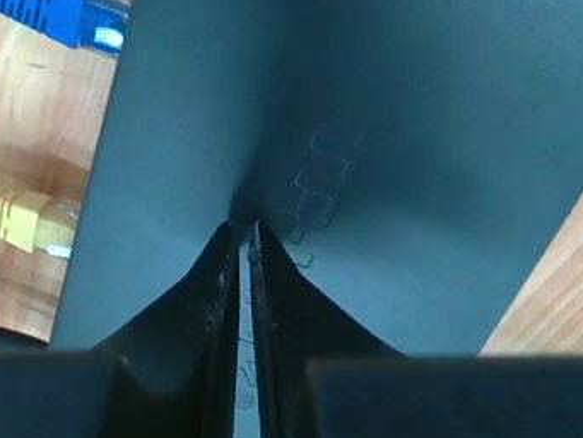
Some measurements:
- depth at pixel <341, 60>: 0.127 metres.
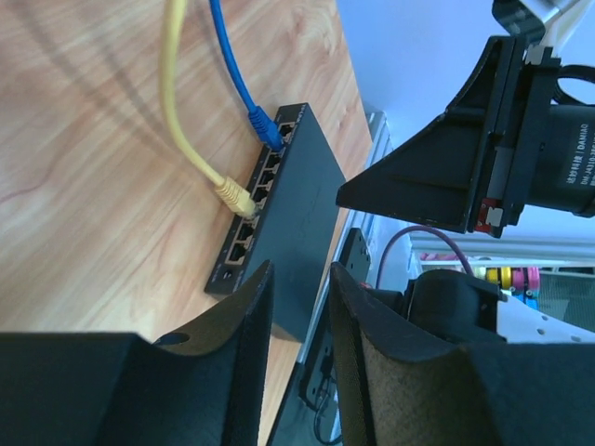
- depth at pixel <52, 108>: 0.140 metres.
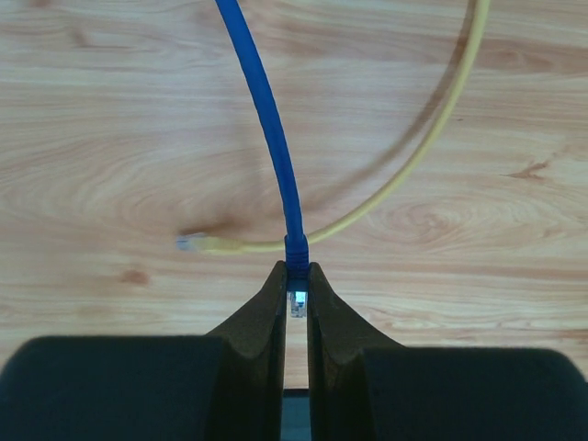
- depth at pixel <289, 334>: 0.078 metres.
